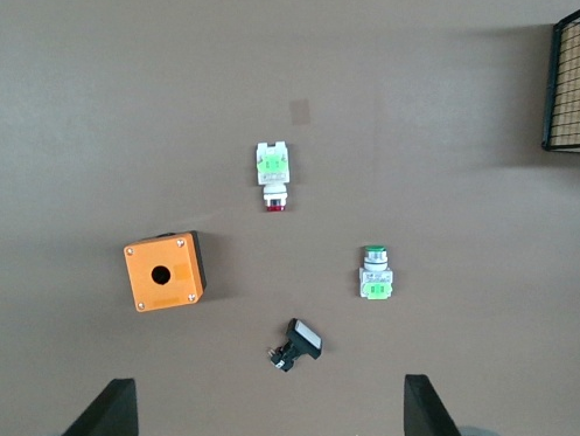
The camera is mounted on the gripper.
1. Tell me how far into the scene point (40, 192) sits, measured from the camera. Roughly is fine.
Around 57 centimeters.
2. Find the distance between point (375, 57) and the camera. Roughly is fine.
Its depth is about 55 centimeters.
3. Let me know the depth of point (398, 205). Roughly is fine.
Estimated at 57 centimeters.
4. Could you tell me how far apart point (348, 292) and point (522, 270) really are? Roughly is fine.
Close to 23 centimeters.
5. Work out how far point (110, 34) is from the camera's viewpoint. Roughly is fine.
54 centimeters from the camera.
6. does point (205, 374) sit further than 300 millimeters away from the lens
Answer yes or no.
yes
